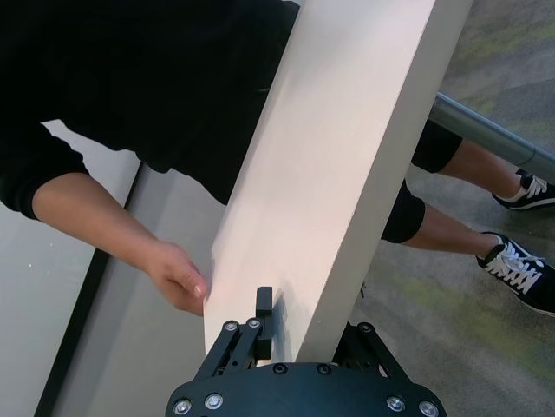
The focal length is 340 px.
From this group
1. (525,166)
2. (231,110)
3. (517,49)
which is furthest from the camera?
(517,49)

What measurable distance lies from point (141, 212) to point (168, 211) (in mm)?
97

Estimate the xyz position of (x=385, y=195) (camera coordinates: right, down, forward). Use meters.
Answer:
(0.045, -0.007, 0.137)

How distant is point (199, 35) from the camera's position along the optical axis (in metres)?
0.477

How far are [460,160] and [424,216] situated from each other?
15.9 centimetres

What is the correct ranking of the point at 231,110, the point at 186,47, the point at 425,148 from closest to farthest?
the point at 186,47
the point at 231,110
the point at 425,148

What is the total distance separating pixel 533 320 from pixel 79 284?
4.578 ft

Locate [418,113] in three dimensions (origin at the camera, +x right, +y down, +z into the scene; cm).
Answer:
(5.9, -4.0, 13.7)

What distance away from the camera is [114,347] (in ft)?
4.283

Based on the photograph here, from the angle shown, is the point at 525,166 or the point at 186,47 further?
the point at 186,47

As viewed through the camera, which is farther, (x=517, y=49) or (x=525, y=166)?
(x=517, y=49)

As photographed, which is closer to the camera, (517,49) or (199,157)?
(199,157)

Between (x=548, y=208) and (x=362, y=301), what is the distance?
76.2 centimetres

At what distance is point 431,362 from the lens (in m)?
1.005

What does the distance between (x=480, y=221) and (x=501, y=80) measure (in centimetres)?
50.1

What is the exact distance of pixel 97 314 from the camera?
127.1cm

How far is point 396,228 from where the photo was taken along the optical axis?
71.5 centimetres

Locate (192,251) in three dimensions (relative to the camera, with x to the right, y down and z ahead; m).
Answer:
(-0.320, 0.155, 1.340)

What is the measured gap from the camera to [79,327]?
1250 millimetres

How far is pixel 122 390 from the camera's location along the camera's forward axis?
1337 mm

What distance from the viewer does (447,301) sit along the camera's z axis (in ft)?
3.377

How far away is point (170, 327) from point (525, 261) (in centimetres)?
120.4

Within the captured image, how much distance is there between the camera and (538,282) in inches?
29.66
